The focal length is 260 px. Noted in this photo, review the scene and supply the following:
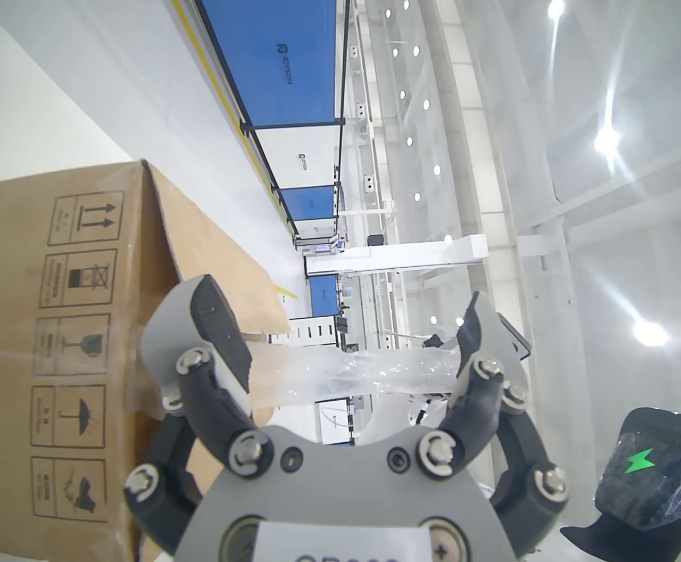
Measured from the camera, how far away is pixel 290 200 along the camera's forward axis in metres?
4.670

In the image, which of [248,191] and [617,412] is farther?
[617,412]

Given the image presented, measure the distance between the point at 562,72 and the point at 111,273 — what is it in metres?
6.036

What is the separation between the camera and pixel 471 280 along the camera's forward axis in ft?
24.339

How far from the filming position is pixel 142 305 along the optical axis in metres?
0.146

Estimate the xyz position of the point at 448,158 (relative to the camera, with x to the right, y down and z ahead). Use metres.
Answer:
(2.811, -3.399, 6.957)

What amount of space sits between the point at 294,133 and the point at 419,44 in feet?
23.008

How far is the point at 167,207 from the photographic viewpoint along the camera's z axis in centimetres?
16.8

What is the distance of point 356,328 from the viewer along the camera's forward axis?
335.10 inches

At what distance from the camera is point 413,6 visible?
6.522 m

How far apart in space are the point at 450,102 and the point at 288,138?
19.347 feet

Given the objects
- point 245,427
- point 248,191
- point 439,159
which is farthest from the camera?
point 439,159

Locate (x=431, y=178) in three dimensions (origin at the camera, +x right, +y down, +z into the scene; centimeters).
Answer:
(252.6, -307.5, 754.3)

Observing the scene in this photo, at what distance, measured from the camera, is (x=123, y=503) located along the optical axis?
11.7 centimetres

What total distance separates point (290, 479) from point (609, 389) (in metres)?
5.954

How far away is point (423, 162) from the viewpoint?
7609 mm

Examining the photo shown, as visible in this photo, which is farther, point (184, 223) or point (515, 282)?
point (515, 282)
